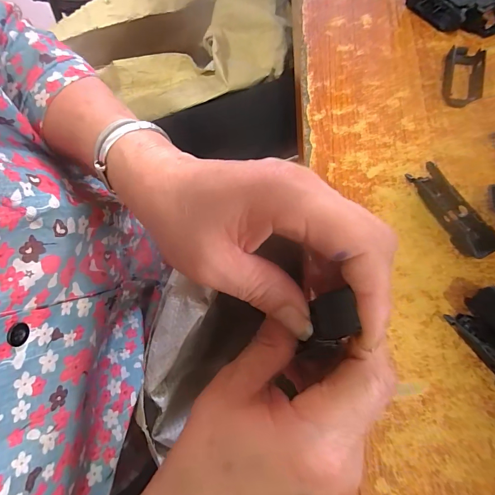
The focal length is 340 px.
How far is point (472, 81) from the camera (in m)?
0.253
